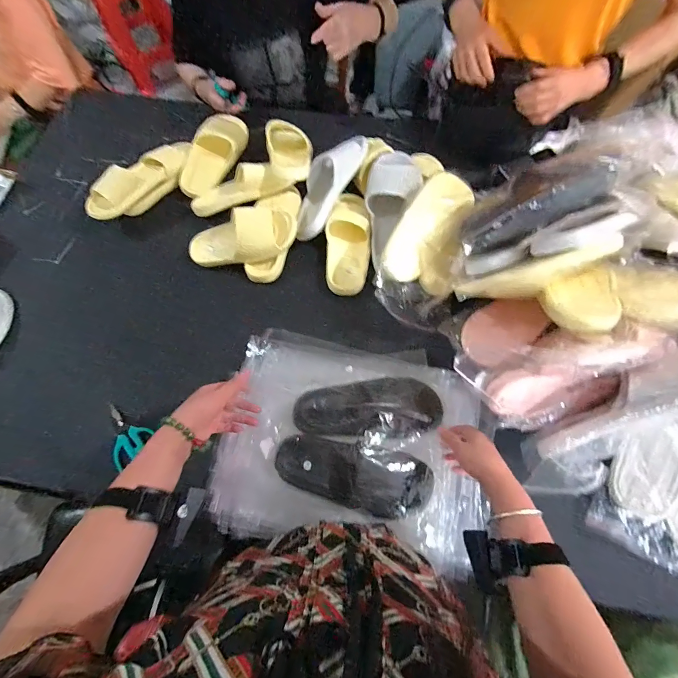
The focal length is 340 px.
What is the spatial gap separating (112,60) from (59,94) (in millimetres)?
343

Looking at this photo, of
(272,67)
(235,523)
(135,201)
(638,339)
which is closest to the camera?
(638,339)

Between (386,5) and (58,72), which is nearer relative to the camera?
(386,5)

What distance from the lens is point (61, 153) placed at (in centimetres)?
82.7

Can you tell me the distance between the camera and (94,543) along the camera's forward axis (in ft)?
1.178

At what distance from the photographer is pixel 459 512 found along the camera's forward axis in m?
0.555

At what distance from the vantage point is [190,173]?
81.2 centimetres

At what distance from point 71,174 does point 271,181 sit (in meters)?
0.530

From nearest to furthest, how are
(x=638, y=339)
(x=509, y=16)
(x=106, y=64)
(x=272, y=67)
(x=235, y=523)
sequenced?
(x=638, y=339), (x=235, y=523), (x=509, y=16), (x=272, y=67), (x=106, y=64)

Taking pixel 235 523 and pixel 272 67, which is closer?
pixel 235 523

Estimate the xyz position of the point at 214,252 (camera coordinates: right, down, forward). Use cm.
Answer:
(-27.1, -18.7, 74.4)

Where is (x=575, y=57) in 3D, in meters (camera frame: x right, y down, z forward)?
(0.477, -0.569, 0.691)

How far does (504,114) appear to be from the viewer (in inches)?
31.34

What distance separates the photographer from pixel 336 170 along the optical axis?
2.370 feet

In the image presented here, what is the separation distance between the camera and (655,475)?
0.536 meters

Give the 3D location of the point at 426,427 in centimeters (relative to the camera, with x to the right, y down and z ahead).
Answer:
(14.8, 15.1, 58.3)

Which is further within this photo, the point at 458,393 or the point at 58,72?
the point at 58,72

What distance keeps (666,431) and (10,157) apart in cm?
170.2

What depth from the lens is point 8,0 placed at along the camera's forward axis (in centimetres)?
90.1

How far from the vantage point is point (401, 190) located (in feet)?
2.273

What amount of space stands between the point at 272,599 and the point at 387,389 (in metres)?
0.380

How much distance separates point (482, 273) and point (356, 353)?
0.876 feet

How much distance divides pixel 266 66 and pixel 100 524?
1135 millimetres
